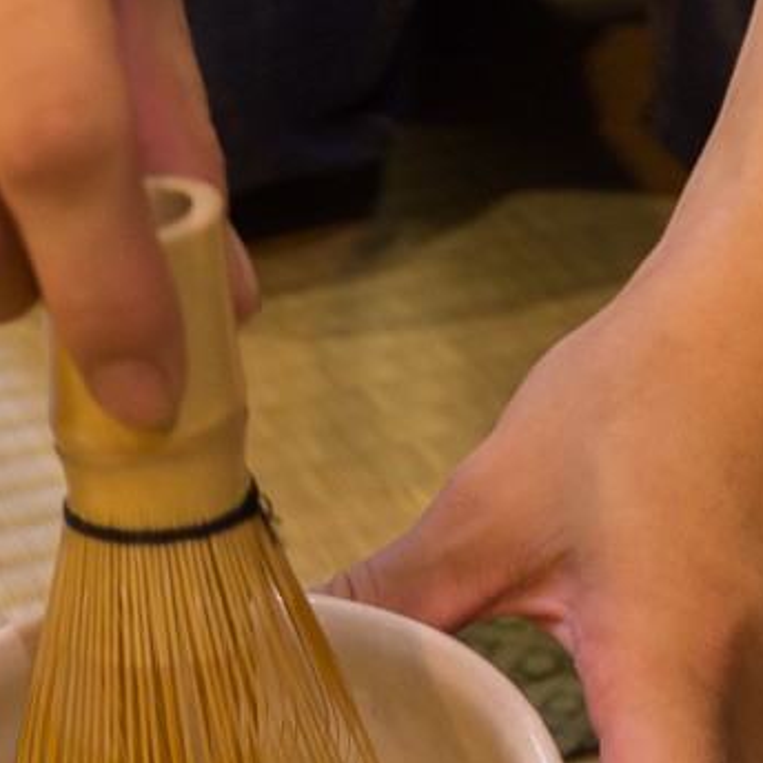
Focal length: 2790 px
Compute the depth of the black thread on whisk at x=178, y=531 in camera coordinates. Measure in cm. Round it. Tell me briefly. Maybe 43 centimeters.
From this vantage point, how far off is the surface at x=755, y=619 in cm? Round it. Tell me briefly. Approximately 49 centimeters.
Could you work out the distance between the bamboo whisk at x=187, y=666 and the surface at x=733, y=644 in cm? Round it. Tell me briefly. About 11 centimeters, straight-line.
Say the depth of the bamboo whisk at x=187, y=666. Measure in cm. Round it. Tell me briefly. 44 centimeters.
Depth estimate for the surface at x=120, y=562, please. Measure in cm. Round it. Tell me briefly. Close to 43 centimeters.
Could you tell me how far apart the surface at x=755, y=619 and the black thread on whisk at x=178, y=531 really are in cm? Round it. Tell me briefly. Close to 12 centimeters.
